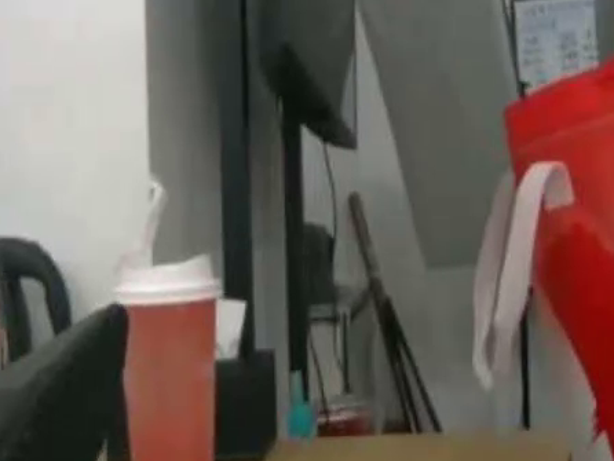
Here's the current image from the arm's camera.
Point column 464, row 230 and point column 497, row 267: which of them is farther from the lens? point column 464, row 230
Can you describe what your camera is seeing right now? I see a cluttered indoor spot with a tall red cup with a white lid on the left and a bright red item with pale straps hanging on the right. Behind them are dark upright posts, some thin poles leaning near a pale wall, and a sheet of paper with writing at the top right. The view is rather blurry, and a cardboard-coloured surface shows along the bottom.
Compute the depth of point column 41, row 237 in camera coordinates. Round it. 1.01 m
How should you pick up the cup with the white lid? I should grip it gently around its body and keep it upright, in case there is liquid inside.
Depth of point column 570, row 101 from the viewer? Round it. 0.43 m
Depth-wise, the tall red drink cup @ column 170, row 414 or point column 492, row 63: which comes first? the tall red drink cup @ column 170, row 414
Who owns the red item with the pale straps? I can't tell who owns it just from what I see.
